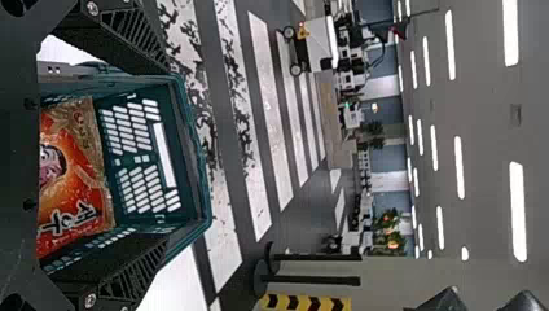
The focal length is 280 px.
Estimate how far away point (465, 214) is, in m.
5.573
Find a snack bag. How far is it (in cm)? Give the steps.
Position in the image: (75, 213)
Opposite edges: (75, 100), (75, 239)
Size in the image = 239 − 100 = 139 px
Real size ≈ 16.0 cm
Distance from the camera = focal length × real size ÷ size in the image = 280 × 16.0 ÷ 139 = 32.2 cm
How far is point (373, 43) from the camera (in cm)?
1078.4
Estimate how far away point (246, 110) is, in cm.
267.2
